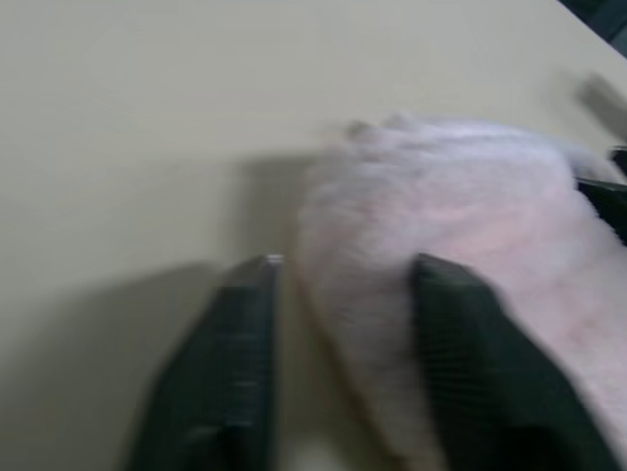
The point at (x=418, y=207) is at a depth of 112 mm.
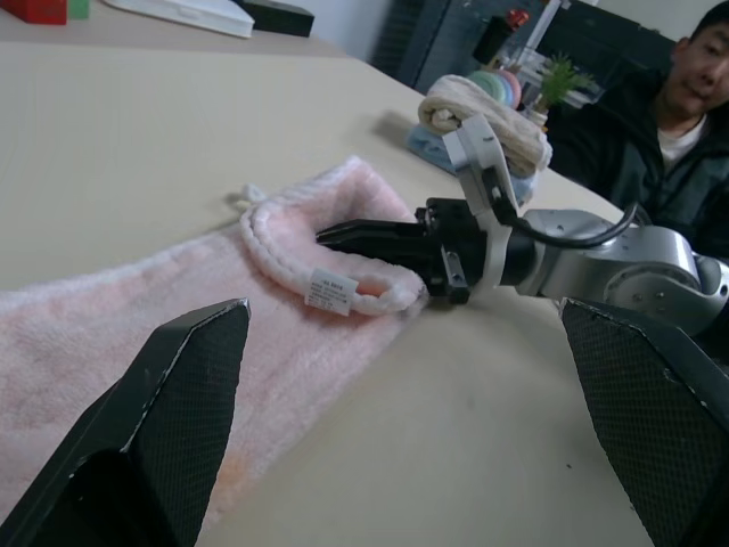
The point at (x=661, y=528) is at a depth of 67 mm.
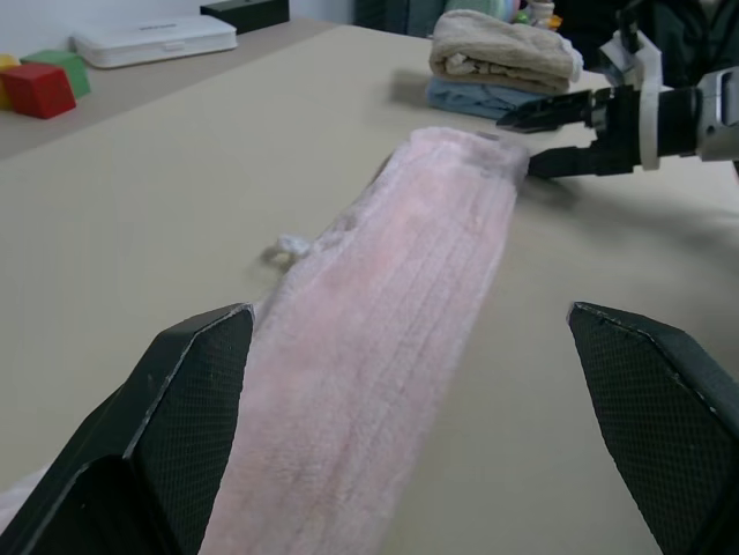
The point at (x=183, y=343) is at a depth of 72 mm.
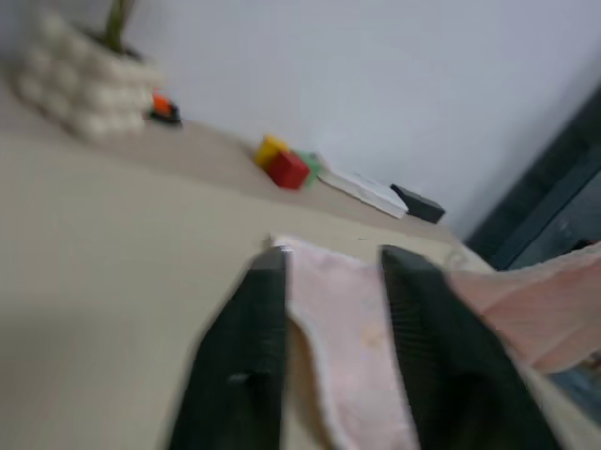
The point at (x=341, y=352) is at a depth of 267 mm.
